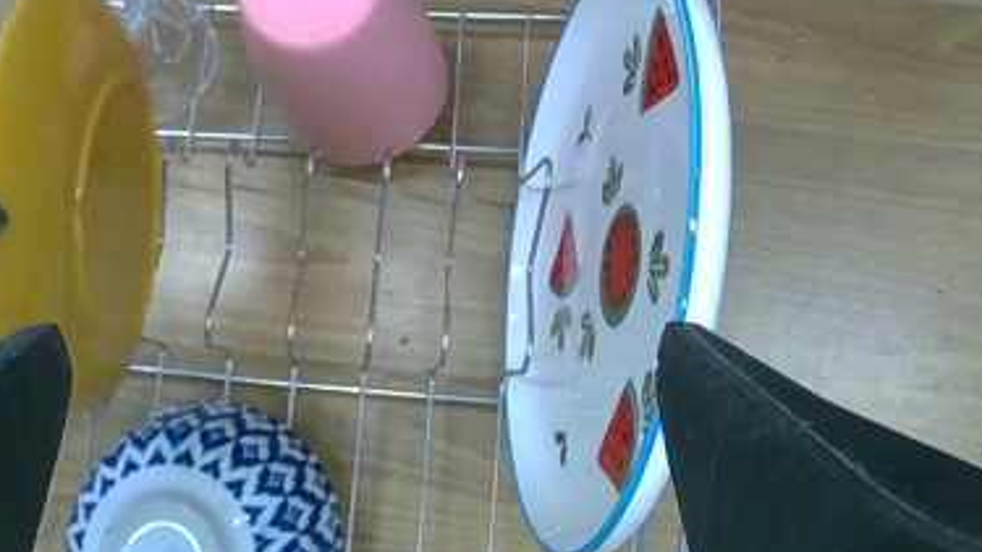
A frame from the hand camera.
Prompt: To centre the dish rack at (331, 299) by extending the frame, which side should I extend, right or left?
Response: Left.

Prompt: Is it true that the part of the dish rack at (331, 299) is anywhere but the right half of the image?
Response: Yes.

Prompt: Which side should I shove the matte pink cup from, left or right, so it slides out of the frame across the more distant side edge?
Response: Left.

